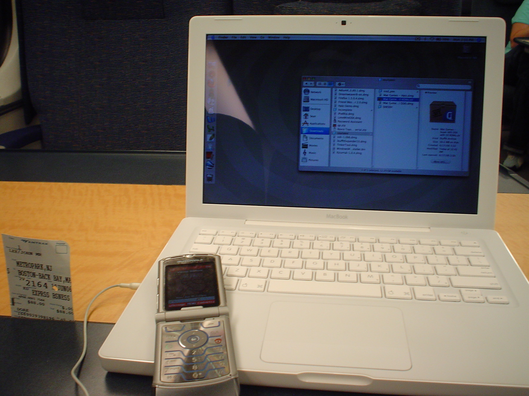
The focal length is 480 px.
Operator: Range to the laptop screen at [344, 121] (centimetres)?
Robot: 48.2 centimetres
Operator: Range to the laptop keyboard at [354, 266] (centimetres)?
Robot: 42.5 centimetres
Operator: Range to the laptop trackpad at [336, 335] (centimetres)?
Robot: 35.7 centimetres
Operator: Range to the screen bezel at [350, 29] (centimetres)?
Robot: 48.0 centimetres
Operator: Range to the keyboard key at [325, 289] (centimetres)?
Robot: 40.0 centimetres
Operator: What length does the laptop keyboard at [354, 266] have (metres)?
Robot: 0.274 metres
